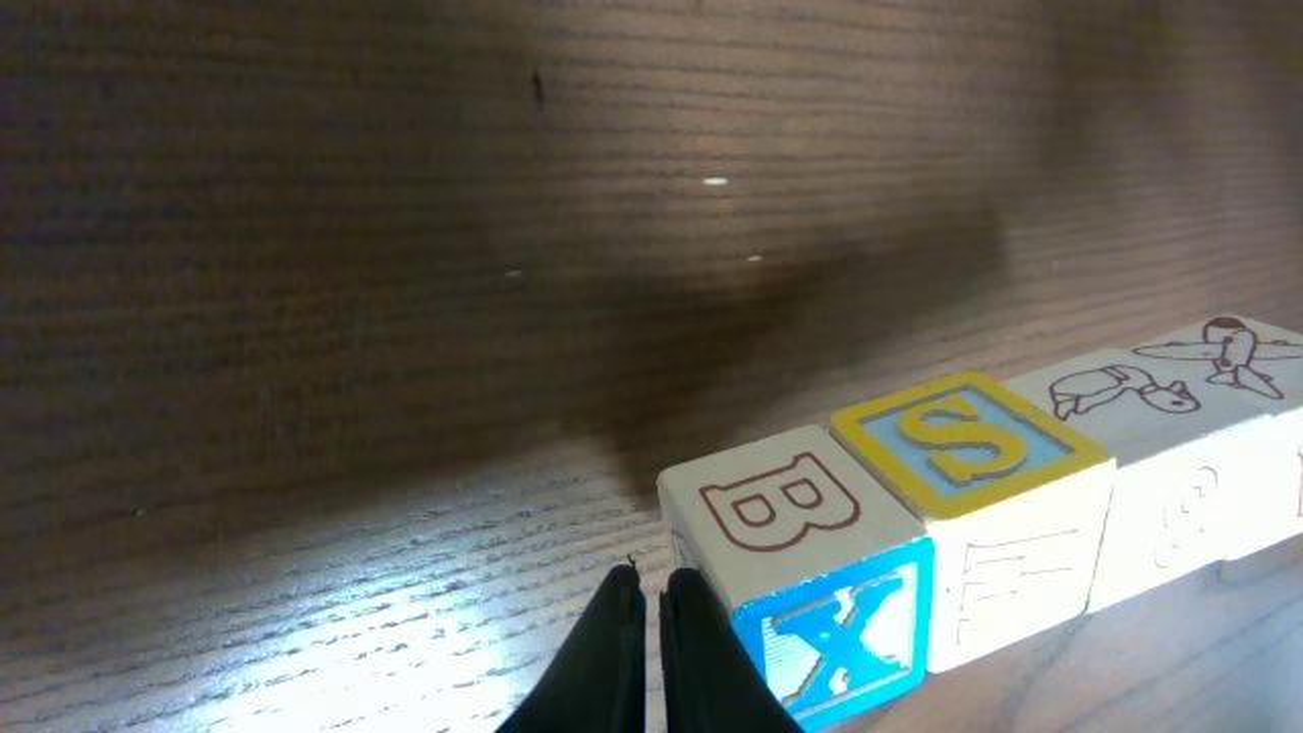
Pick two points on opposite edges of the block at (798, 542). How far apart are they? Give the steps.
True span ≈ 4.2 cm
Opposite edges: (731, 450), (906, 690)
Span in pixels = sqrt((906 - 731)^2 + (690 - 450)^2) = 297 px
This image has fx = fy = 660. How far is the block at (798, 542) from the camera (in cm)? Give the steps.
Depth = focal length * true span / span in pixels = 660 * 4.2 / 297 = 9.3 cm
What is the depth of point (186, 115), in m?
0.089
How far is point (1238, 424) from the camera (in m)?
0.102
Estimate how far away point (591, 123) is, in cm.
11.7
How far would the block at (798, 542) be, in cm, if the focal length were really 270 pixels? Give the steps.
Depth = focal length * true span / span in pixels = 270 * 4.2 / 297 = 3.8 cm
